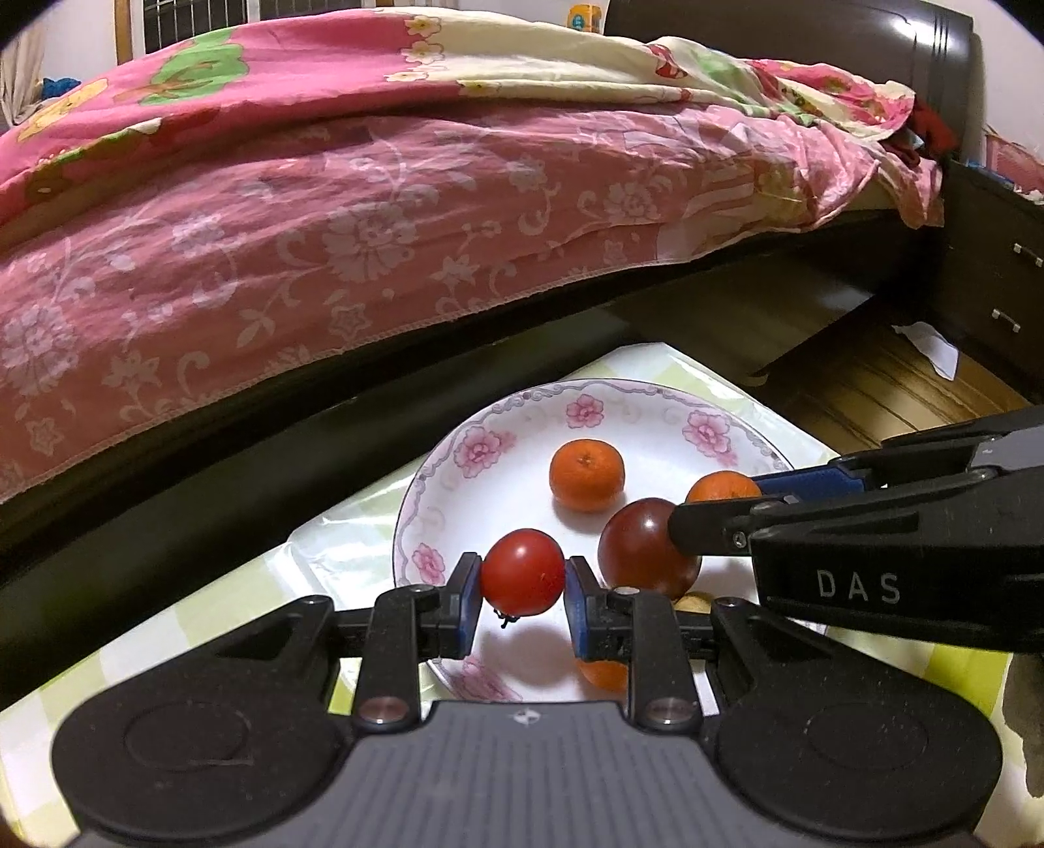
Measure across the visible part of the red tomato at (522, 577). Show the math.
Physical span ≈ 2.8 cm
Edge pixels: (522, 529), (522, 617)
Span in the image = 617 - 529 = 88 px
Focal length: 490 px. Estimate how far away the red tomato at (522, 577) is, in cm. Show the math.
Distance = focal length × physical span / span in the image = 490 × 2.8 / 88 = 15.6 cm
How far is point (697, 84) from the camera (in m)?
0.328
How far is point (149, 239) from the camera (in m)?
0.144
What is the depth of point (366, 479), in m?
0.250
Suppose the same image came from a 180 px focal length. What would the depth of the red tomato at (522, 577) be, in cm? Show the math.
Distance = focal length × physical span / span in the image = 180 × 2.8 / 88 = 5.7 cm
